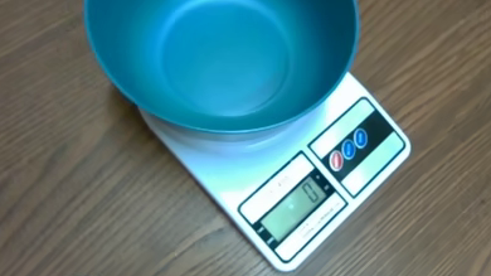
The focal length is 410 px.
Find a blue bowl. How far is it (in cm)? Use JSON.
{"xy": [222, 5], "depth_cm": 31.8}
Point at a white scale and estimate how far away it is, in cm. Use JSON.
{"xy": [288, 177], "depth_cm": 31.0}
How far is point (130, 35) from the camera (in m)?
0.28
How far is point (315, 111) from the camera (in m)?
0.33
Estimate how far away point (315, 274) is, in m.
0.31
